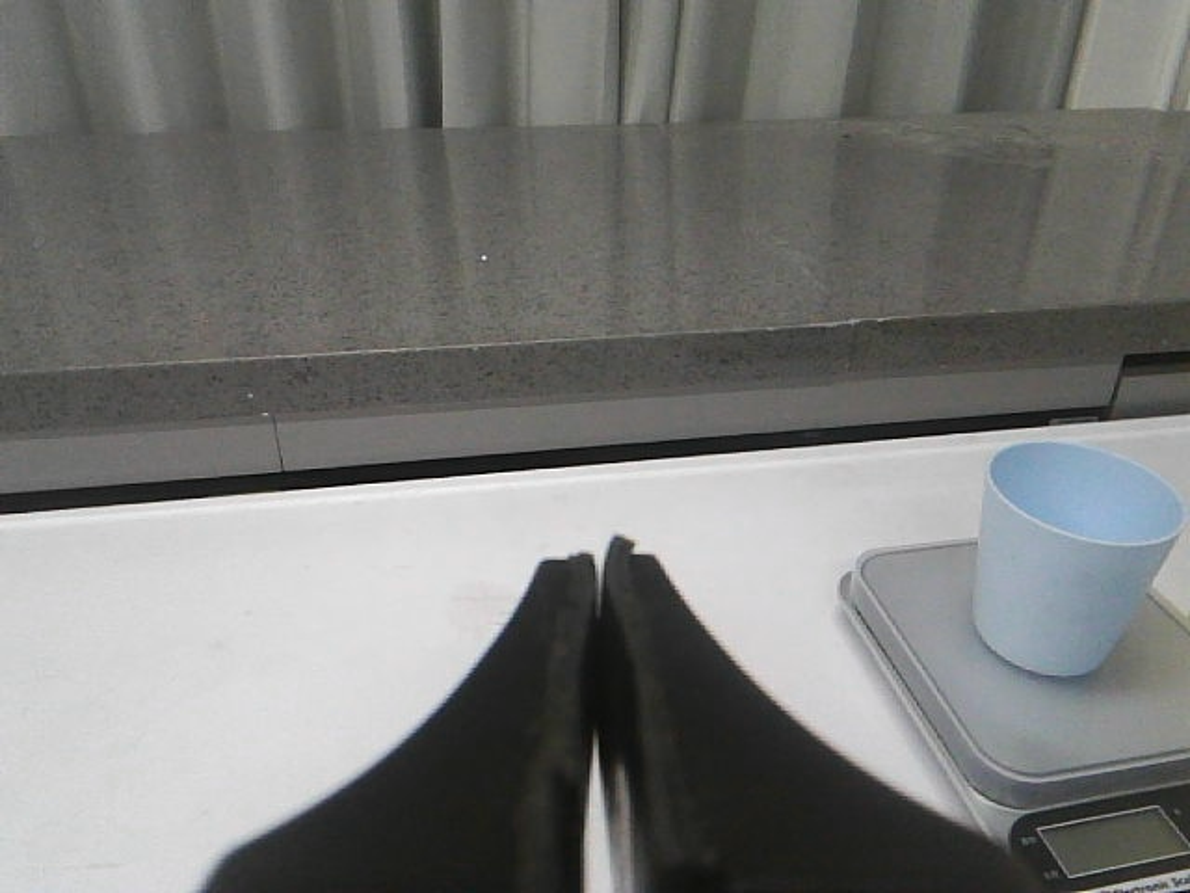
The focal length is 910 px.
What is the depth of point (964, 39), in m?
1.158
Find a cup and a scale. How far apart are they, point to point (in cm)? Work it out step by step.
Cup: at (1088, 566), depth ≈ 35.3 cm
Scale: at (1068, 767), depth ≈ 35.8 cm
Gap in the image plane ≈ 7.9 cm
Depth gap = 35.8 - 35.3 = 0.5 cm
Distance = sqrt(gap in the image plane^2 + depth gap^2) = sqrt(7.9^2 + 0.5^2) = 7.9 cm
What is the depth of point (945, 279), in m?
0.659
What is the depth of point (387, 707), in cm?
43.2
